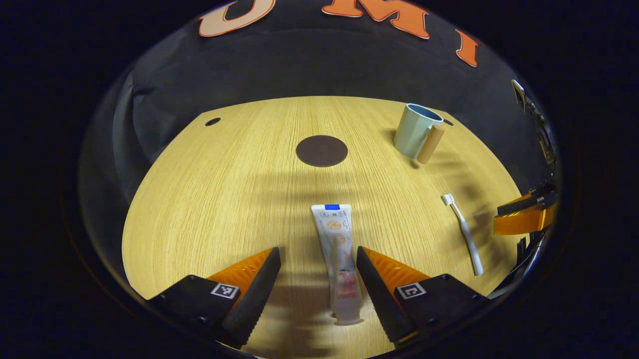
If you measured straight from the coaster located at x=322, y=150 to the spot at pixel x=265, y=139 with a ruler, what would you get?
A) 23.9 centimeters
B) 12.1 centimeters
B)
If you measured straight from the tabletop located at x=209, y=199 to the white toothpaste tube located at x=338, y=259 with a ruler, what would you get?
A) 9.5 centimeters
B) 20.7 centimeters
B)
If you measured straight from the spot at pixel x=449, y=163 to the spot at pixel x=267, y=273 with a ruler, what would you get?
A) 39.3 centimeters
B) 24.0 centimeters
A)
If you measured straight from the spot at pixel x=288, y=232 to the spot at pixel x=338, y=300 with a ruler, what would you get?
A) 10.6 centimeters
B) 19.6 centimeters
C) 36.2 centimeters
A)
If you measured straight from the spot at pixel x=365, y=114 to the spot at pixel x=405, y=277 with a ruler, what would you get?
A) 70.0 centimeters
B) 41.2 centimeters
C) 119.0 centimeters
B)
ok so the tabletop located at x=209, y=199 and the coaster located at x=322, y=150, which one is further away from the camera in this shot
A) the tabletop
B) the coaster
B)
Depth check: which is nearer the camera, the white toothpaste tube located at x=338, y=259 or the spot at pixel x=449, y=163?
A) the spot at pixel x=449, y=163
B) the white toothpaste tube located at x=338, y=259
B)
